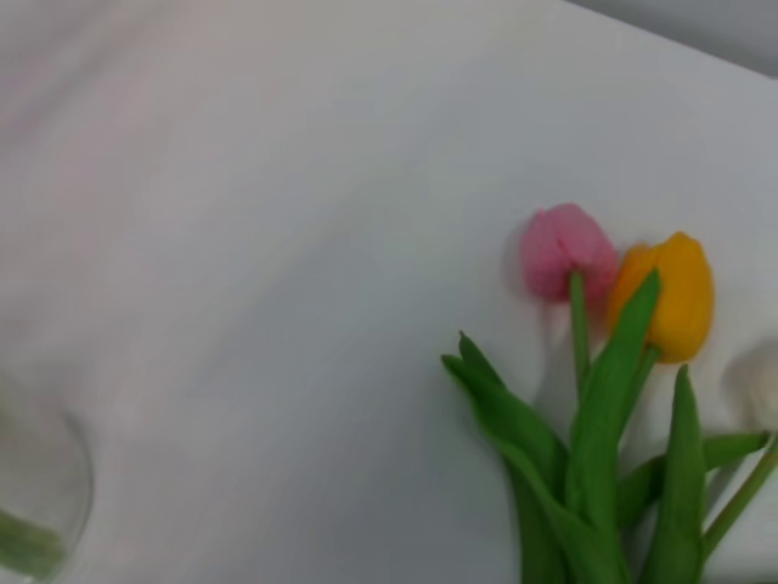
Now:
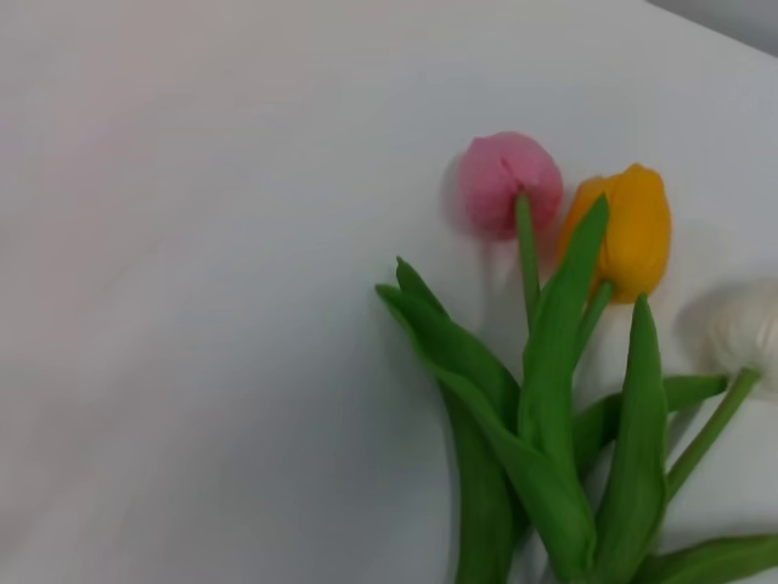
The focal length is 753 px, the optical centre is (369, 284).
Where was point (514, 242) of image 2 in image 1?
[569, 307]
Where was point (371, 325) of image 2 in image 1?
[440, 386]
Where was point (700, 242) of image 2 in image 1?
[748, 296]
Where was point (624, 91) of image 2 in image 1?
[673, 150]
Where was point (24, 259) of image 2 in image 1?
[146, 340]
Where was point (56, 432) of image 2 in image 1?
[179, 489]
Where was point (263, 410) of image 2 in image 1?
[349, 466]
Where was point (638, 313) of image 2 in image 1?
[680, 385]
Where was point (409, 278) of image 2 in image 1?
[470, 350]
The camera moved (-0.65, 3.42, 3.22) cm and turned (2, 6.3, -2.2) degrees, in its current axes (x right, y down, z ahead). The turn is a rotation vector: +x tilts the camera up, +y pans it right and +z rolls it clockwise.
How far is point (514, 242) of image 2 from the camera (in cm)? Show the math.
In image 1: (569, 307)
Lens distortion: small
With the camera's turn undone = (569, 307) rotated by (-2, -6.3, 2.2) degrees = (481, 338)
Disparity in y = 338 − 242 = 96 px
Pixels from centre = 338 − 284 = 54 px
Depth = (focal length × move down − pixels from centre × move ahead) ÷ disparity = (753 × 3.42 − 54 × 3.22) ÷ 96 = (2575.26 − 173.88) ÷ 96 = 2401.38 ÷ 96 = 25.0 cm
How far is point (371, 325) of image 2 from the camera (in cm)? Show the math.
In image 1: (440, 386)
Lens distortion: small
With the camera's turn undone = (440, 386) rotated by (-2, -6.3, 2.2) degrees = (353, 414)
Disparity in y = 414 − 325 = 89 px
Pixels from centre = 414 − 284 = 130 px
Depth = (focal length × move down − pixels from centre × move ahead) ÷ disparity = (753 × 3.42 − 130 × 3.22) ÷ 89 = (2575.26 − 418.6) ÷ 89 = 2156.66 ÷ 89 = 24.2 cm
